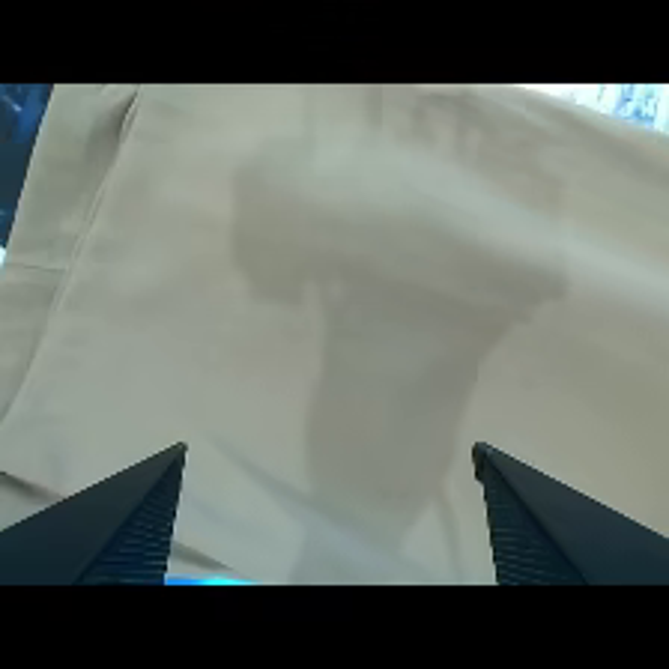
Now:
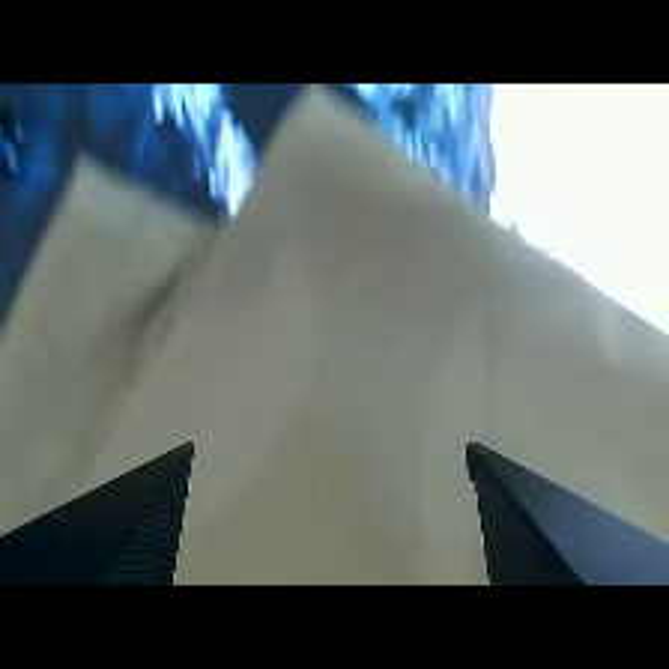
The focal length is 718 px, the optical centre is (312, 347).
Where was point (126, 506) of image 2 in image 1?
on the gripper
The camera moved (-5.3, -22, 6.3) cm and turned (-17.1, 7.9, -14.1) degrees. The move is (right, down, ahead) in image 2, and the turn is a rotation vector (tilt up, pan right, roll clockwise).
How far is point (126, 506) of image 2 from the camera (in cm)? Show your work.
Same point in image 1: it moves with the camera, so can't triangulate
Depth by eye ≈ 12.3 cm
